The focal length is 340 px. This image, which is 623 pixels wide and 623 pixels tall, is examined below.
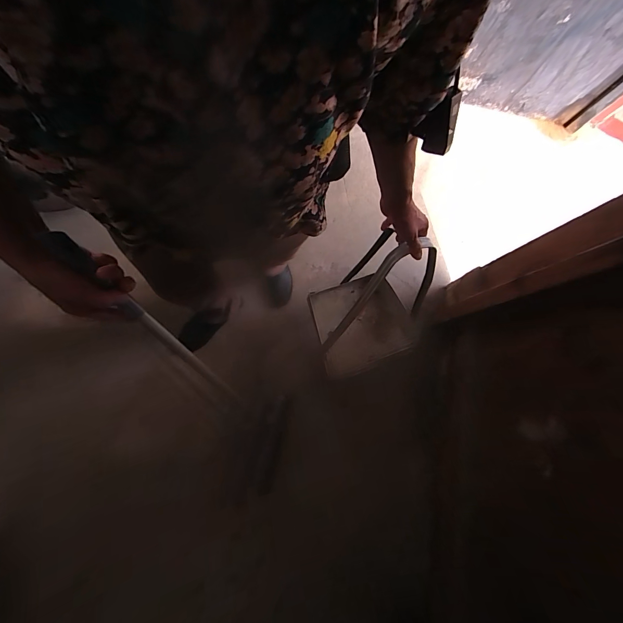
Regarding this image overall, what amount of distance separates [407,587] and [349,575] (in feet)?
0.55

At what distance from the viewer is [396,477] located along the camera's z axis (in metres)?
1.11

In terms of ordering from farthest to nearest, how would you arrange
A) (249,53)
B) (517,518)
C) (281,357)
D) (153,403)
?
(281,357) > (153,403) > (517,518) > (249,53)

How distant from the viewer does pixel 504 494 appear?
85.3cm

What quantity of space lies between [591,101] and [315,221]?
5.730 feet

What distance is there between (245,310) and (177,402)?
0.35 meters

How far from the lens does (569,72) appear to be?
121.8 cm

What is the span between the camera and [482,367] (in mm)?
945

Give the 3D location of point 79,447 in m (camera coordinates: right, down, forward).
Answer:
(-0.600, 0.346, 0.946)

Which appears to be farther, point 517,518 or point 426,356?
point 426,356

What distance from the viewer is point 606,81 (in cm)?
124.1

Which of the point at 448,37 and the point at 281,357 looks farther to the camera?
the point at 281,357

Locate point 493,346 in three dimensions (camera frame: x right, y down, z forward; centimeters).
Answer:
(50.1, 8.9, 90.9)

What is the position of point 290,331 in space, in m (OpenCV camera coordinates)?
(-0.069, 0.059, 1.210)

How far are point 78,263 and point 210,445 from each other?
817mm

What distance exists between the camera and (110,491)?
965mm

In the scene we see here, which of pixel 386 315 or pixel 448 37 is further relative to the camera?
pixel 386 315

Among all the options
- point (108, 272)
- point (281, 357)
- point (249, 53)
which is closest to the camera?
point (249, 53)

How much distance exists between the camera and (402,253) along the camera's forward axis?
23.32 inches

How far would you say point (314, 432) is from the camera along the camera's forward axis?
46.69 inches

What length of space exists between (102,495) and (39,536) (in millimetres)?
132

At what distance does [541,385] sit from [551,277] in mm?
246

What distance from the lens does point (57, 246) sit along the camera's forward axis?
0.39 metres
